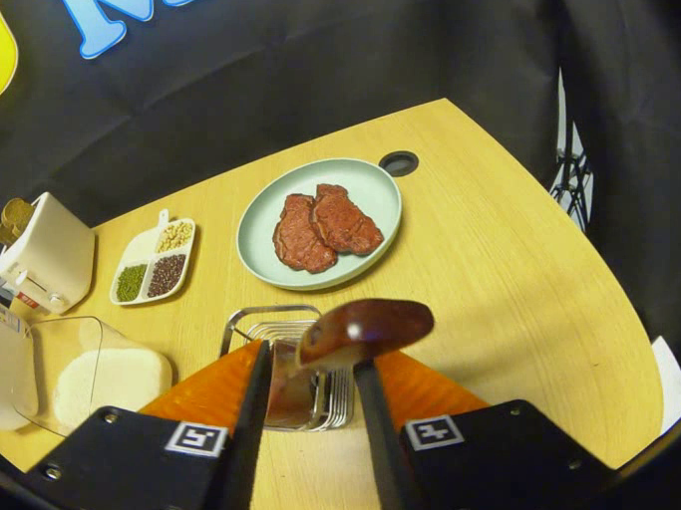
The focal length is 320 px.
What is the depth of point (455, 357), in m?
0.211
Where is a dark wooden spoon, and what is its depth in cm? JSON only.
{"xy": [371, 326], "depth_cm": 7.5}
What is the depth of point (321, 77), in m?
0.542
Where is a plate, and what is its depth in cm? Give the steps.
Position in the image: (354, 174)
Edges: (240, 257), (399, 193)
Size in the image = sqrt((399 - 240)^2 + (257 - 193)^2) = 171 px
Physical size ≈ 19.9 cm
Distance = focal length * physical size / size in the image = 320 * 19.9 / 171 = 37.2 cm
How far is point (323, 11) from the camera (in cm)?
45.5
